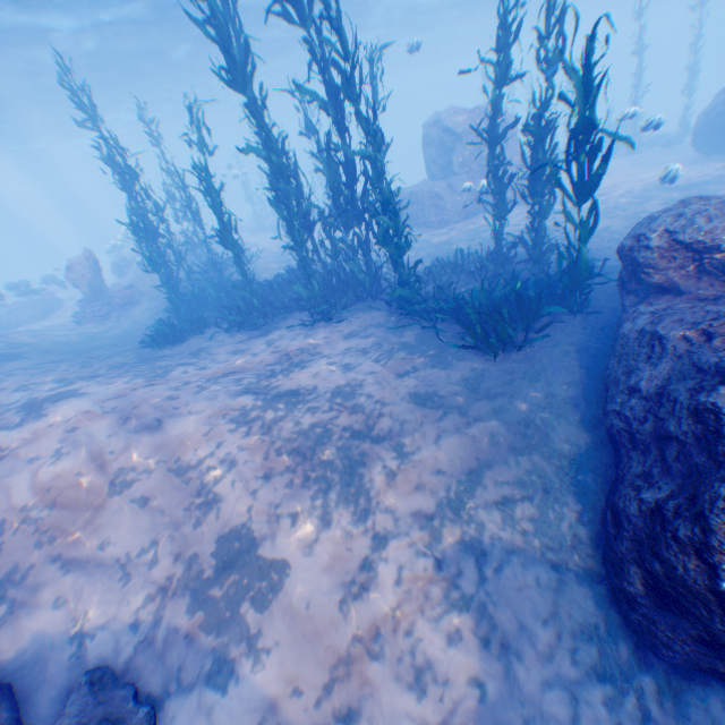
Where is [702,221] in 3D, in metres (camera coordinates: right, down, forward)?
(4.93, -2.04, 5.25)

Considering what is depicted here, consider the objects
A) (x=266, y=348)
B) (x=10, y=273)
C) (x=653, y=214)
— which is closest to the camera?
(x=653, y=214)

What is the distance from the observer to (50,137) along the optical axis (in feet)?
121

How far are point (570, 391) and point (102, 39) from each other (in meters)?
29.9

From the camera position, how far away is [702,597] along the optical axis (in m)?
3.07

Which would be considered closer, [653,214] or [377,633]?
[377,633]

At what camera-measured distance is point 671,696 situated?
3404 millimetres

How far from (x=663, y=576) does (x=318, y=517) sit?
12.0 ft

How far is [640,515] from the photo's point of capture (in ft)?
12.0

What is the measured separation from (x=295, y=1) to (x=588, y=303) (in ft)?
27.6

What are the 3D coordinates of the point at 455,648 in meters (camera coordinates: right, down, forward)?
(0.97, 2.96, 3.75)

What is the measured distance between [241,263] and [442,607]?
963 centimetres

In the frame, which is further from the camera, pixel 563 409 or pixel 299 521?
pixel 563 409

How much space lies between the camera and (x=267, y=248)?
71.9 feet

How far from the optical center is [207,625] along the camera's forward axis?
4.20 metres

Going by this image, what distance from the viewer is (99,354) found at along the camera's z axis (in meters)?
10.7

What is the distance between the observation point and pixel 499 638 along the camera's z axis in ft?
12.4

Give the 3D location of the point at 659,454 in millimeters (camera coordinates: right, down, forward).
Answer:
(3254, 1010, 3967)

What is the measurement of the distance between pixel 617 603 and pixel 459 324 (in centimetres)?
490

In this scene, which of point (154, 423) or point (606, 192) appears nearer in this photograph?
point (154, 423)

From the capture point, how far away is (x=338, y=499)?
4918 mm

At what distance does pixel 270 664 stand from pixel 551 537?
345cm

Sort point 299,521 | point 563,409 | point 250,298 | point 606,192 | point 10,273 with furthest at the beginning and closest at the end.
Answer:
point 10,273 > point 606,192 > point 250,298 > point 563,409 > point 299,521
